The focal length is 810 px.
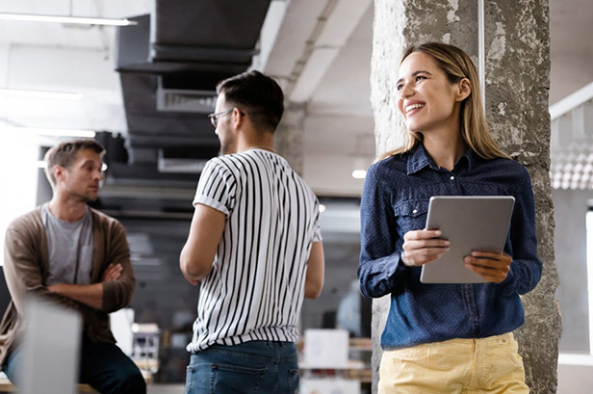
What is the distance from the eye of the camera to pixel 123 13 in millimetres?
7238

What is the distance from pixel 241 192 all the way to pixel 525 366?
0.95 metres

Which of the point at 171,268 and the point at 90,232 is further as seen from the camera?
the point at 171,268

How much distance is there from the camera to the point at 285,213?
2270 mm

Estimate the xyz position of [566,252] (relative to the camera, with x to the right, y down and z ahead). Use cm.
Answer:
(163, 34, 497)

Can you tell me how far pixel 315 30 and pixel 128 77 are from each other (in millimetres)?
1489

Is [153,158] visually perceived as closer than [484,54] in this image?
No

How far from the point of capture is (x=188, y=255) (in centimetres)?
209

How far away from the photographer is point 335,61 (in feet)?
25.2

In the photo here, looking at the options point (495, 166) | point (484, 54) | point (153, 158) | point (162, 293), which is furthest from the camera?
point (162, 293)

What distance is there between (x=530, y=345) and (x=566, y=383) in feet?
4.43

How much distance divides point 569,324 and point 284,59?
3.06 m

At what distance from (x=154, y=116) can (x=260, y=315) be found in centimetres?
521

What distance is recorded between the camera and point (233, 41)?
5.33 meters

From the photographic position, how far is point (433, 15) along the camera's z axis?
2461 millimetres

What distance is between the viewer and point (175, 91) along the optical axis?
239 inches

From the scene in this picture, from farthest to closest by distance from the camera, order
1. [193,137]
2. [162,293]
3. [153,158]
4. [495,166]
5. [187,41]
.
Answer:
[162,293] > [153,158] > [193,137] > [187,41] > [495,166]

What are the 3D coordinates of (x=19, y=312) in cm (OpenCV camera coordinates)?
(-106, 44, 309)

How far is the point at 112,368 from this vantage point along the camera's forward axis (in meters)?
3.03

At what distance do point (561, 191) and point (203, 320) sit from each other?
13.5 feet

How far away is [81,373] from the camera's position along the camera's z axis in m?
3.06

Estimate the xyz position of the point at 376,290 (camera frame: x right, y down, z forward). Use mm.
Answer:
(187, 218, 1914)

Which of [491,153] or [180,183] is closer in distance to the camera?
[491,153]
